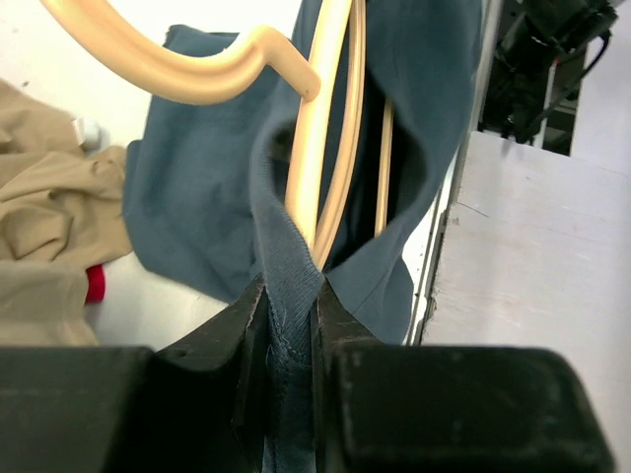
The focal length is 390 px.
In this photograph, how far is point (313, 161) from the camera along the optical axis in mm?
120

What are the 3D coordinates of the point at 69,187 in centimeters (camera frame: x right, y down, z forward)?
(-24.3, -5.4, 39.1)

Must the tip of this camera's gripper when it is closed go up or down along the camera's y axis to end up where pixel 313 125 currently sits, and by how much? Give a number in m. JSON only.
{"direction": "up", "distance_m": 0.053}

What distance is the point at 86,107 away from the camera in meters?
0.457

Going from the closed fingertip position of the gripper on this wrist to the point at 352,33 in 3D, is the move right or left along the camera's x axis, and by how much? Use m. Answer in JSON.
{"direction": "right", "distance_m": 0.022}

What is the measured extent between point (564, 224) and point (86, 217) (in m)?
0.533

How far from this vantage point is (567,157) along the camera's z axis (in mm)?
453

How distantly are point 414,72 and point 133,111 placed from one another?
375 millimetres

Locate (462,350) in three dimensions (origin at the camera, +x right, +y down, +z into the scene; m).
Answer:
(0.014, 0.010, 0.034)

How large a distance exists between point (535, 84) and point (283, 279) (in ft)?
1.594

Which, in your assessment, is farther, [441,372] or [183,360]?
[183,360]

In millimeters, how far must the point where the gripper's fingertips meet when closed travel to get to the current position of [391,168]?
104

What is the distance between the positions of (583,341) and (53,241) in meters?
0.572

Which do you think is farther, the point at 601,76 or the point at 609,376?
the point at 601,76

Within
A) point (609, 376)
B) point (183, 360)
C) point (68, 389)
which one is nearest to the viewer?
point (68, 389)

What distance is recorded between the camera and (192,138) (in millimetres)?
414

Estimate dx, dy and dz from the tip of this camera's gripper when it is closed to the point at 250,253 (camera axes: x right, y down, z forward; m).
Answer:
(-0.057, -0.002, 0.272)

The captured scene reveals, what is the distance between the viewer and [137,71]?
0.074 meters

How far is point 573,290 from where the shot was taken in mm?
427

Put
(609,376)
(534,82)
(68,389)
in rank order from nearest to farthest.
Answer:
(68,389), (609,376), (534,82)

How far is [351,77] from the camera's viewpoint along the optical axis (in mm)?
146

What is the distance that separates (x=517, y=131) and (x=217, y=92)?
1.497ft

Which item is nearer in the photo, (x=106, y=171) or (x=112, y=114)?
(x=106, y=171)

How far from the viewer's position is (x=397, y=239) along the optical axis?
7.86 inches

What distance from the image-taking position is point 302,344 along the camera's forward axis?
0.343ft

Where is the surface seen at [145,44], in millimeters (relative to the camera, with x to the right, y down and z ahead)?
(-31, -38, 74)

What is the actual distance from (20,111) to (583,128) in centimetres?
64.9
